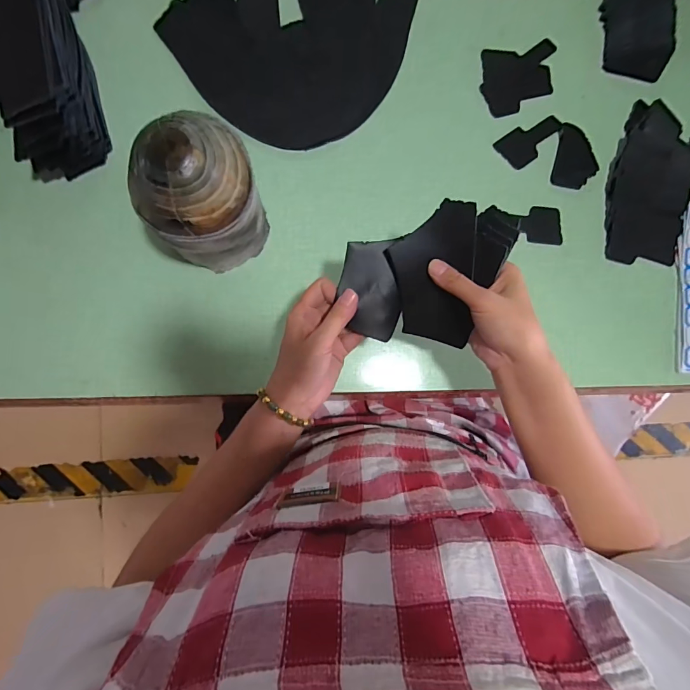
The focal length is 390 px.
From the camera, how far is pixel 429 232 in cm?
34.6

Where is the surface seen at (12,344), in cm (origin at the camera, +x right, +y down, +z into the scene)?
(-36.4, -0.1, 43.1)

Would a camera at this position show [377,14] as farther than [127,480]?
No

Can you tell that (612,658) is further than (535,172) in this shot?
No

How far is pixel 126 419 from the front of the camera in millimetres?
1159

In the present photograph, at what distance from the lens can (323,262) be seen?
0.469m

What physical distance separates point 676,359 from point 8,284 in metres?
0.767

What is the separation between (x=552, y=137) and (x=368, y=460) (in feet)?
1.485

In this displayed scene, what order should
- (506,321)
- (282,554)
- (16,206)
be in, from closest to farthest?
1. (282,554)
2. (506,321)
3. (16,206)

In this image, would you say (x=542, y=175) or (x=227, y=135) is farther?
(x=542, y=175)

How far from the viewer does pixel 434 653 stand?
6.83 inches

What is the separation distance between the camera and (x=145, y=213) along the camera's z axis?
12.96 inches

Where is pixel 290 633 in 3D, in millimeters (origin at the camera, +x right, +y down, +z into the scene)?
(-26, 134, 184)

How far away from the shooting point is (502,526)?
8.62 inches

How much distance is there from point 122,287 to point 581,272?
54.1cm

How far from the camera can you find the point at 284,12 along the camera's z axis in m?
0.480

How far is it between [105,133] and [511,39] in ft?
1.645

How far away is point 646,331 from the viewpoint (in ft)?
1.570

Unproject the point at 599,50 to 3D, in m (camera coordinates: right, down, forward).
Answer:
(0.317, -0.367, 0.492)

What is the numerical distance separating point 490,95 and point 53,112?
1.577 ft

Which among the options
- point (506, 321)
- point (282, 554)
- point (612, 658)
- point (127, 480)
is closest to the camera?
point (612, 658)

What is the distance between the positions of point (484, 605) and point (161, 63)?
0.609 m

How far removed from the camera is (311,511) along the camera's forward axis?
25.1 cm
